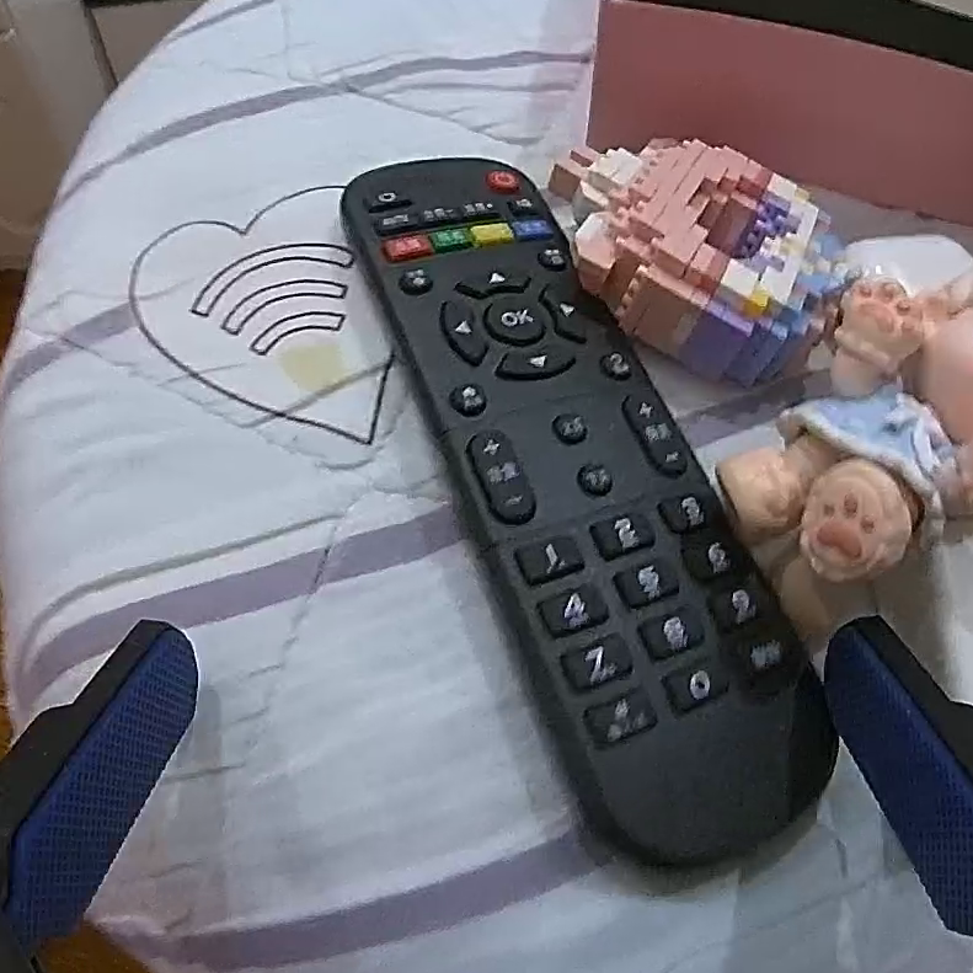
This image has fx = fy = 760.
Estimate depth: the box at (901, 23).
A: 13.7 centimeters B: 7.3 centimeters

A

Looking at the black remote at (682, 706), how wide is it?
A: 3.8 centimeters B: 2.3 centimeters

A

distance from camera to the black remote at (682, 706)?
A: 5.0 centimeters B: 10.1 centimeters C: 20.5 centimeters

B

